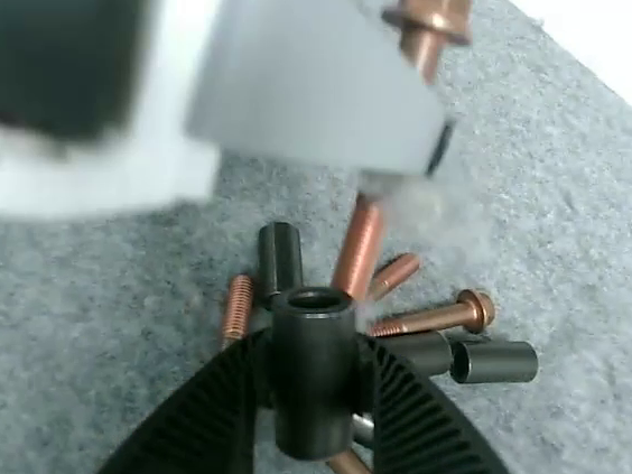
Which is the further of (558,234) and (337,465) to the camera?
(558,234)

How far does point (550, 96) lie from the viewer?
0.379 metres

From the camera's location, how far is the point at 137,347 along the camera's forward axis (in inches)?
7.01

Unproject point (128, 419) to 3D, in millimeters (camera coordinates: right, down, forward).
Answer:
(-60, 58, 165)

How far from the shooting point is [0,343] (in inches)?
6.59

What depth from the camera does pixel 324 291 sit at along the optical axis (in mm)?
122

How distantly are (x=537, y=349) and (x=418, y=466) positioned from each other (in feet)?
0.545

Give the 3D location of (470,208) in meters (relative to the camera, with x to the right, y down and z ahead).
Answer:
(0.084, -0.015, 0.270)

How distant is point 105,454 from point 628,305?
0.256m

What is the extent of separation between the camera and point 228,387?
0.103 metres

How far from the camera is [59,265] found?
18.7cm

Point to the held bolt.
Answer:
(358,257)

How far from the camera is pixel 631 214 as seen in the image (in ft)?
1.036

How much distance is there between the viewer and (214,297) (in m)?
0.197

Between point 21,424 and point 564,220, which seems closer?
point 21,424

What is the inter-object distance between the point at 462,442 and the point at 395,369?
0.026 meters

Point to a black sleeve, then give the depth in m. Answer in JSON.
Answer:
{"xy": [310, 381], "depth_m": 0.110}

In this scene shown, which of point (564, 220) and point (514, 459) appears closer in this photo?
point (514, 459)

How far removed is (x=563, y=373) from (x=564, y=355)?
1.0 cm
